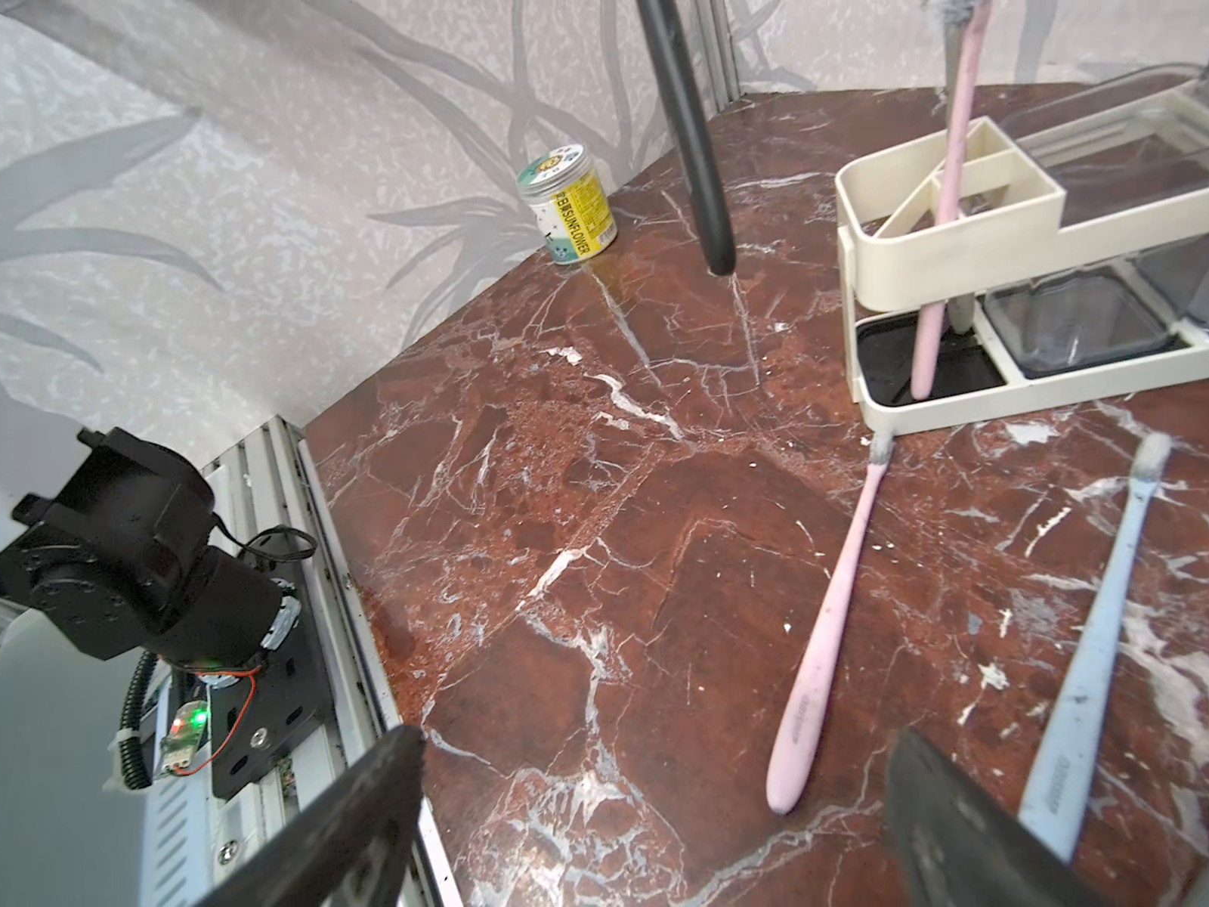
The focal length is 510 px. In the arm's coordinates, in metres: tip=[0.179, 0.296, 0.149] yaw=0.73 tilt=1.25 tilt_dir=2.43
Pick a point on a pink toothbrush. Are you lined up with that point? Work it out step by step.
Pink toothbrush: pixel (799, 729)
Spot straight below the gripper: (783, 867)
Offset right in the image ~ 0.015 m
Offset up in the image ~ 0.041 m
Image right, in the arm's axes = (cos(yaw), sin(yaw)) = (cos(0.73), sin(0.73)) = (0.745, 0.667)
Image up, in the arm's axes = (-sin(yaw), cos(yaw)) = (-0.667, 0.745)
Move = offset right * image right + offset up * image up = 0.015 * (0.745, 0.667) + 0.041 * (-0.667, 0.745) = (-0.016, 0.041) m
New position = tip + move = (0.179, 0.296) + (-0.016, 0.041) = (0.163, 0.337) m
Length of the move = sqrt((-0.016)**2 + 0.041**2) = 0.044 m
Lined up (within 0.02 m)? 0.044 >= 0.02, so no
